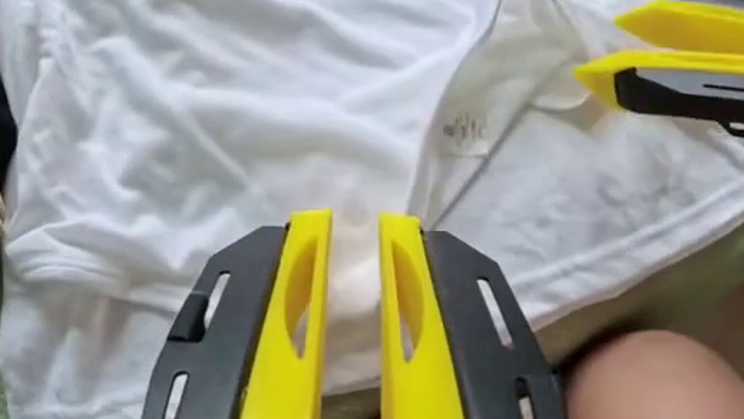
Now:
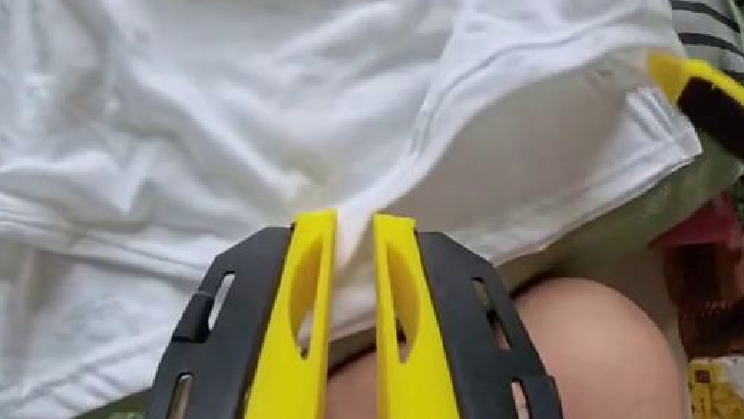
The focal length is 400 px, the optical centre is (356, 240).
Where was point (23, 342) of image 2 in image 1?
[97, 366]
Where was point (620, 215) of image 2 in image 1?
[707, 257]
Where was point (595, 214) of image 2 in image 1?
[679, 256]
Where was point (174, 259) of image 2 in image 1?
hidden
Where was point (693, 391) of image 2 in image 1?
out of view
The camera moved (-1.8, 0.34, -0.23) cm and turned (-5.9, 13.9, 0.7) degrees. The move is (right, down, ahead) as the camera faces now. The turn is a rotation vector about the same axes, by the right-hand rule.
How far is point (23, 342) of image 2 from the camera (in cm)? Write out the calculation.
Same point in image 1: (97, 366)
Lens distortion: too large to triangulate
Depth by eye ~ 14.1 cm
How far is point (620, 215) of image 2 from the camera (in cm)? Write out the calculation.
Same point in image 1: (707, 257)
Lens distortion: too large to triangulate
Depth by eye ~ 28.4 cm
